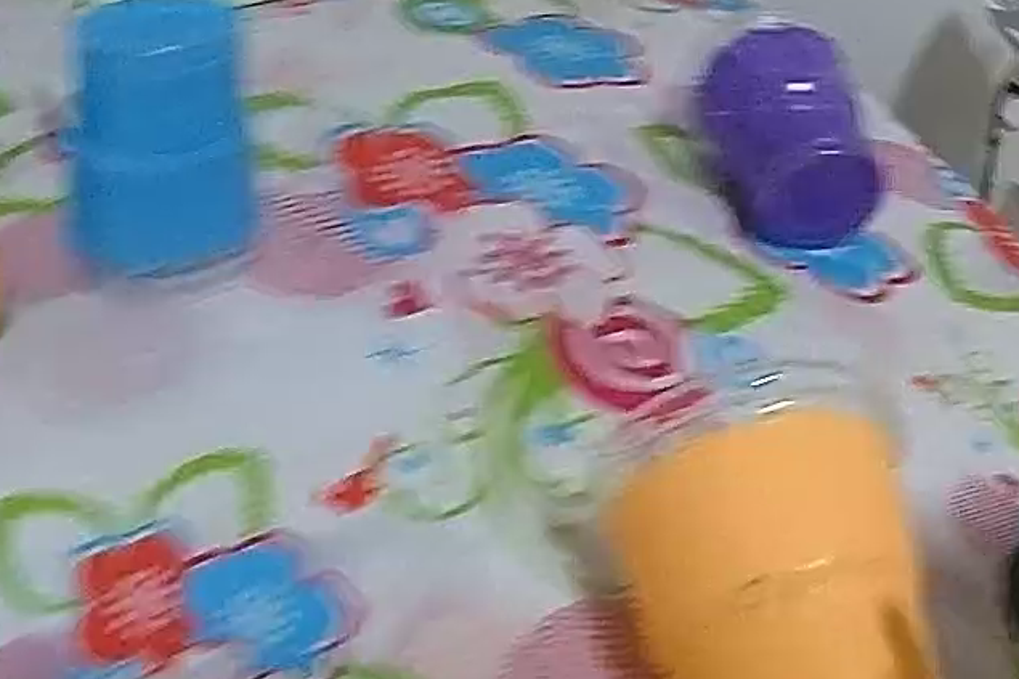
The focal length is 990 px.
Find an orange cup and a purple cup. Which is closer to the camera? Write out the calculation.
Orange cup: at (759, 536), depth ≈ 19.3 cm
Purple cup: at (779, 101), depth ≈ 35.0 cm
Depths: 19.3 < 35.0
Answer: orange cup
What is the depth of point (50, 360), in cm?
27.3
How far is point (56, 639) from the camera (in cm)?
21.1
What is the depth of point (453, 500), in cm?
25.9
